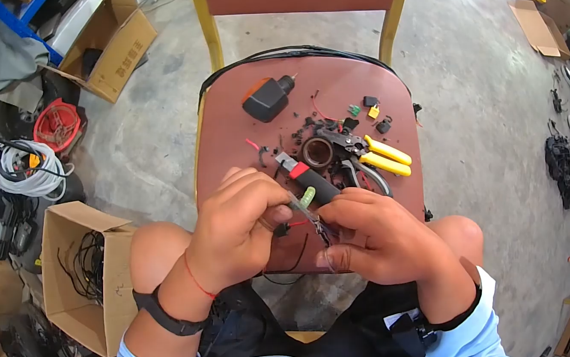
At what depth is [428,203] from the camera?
821mm

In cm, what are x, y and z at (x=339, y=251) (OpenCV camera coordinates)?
(5.0, 6.7, 23.4)

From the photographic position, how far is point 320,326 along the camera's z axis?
0.774 metres

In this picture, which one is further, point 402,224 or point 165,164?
point 165,164

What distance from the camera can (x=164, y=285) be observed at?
246 millimetres

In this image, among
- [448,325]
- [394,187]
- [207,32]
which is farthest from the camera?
[207,32]

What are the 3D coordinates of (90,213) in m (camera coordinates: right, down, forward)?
(-0.602, 0.118, 0.648)

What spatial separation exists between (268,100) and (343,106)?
13.3 centimetres

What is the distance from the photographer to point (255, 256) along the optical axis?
8.48 inches

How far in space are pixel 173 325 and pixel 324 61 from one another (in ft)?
1.558

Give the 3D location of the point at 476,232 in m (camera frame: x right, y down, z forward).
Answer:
(0.289, 0.087, 0.316)

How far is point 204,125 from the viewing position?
440 mm

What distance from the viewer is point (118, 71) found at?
2.837 feet

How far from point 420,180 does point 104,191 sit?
108.6cm

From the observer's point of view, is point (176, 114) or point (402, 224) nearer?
point (402, 224)

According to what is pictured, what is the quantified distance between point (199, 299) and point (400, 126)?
0.401 meters

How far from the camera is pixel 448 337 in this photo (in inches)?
8.51

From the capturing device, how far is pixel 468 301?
8.67 inches

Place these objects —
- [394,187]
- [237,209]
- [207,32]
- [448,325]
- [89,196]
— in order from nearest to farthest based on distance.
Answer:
[237,209] → [448,325] → [394,187] → [207,32] → [89,196]

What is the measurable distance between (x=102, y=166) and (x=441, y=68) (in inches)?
58.24

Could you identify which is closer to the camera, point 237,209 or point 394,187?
point 237,209

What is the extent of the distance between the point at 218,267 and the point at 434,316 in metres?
0.247

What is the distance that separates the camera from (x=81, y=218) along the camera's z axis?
0.596m
